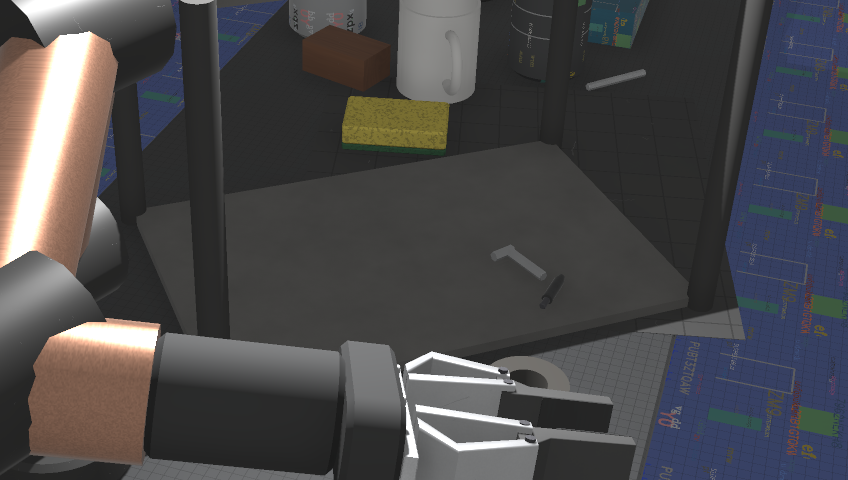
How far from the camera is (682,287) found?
1.119 meters

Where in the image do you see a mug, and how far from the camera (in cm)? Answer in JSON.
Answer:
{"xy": [438, 49], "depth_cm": 134.8}

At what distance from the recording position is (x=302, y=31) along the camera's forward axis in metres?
1.486

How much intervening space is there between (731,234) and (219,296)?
6.074 ft

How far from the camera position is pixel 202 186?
2.836 feet

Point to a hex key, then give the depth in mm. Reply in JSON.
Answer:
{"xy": [519, 261], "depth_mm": 1131}

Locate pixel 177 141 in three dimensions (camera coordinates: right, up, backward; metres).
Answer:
(-0.231, 0.092, -1.297)

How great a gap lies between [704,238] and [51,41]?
0.569 meters

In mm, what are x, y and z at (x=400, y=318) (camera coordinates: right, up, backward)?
(-18, -60, -1067)

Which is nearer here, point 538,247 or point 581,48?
point 538,247

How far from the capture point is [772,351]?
2323 millimetres

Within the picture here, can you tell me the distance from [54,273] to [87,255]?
0.265 m

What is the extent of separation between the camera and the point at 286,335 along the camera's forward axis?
1043 millimetres

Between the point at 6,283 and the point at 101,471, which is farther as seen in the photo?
the point at 101,471

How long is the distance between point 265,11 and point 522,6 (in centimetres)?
205.0

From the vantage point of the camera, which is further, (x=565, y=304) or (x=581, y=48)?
(x=581, y=48)

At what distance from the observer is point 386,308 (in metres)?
1.077

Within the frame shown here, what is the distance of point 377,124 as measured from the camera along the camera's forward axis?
129.0 cm

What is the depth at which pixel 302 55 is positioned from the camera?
4.661 ft
